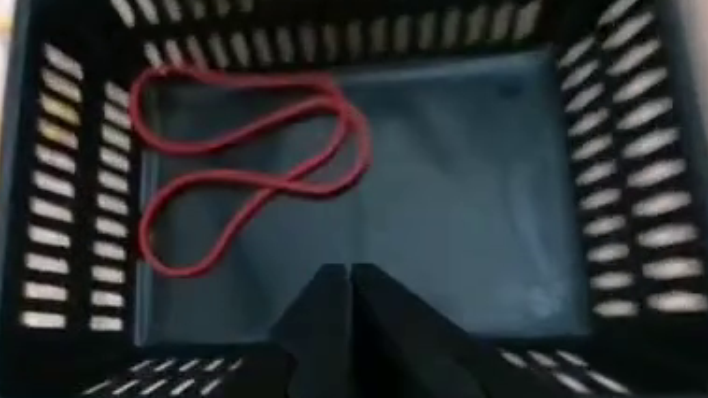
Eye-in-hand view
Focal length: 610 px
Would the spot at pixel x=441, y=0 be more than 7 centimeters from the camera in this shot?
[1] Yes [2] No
1
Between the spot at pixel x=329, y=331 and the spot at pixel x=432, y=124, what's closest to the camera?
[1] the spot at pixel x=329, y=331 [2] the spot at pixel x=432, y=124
1
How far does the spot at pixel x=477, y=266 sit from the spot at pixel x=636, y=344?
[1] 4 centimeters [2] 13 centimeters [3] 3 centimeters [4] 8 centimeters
1
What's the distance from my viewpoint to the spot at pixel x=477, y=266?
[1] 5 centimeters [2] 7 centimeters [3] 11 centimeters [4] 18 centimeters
4
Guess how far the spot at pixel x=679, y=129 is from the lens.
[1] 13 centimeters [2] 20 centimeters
1
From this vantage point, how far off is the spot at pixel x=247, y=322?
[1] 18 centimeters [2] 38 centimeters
1
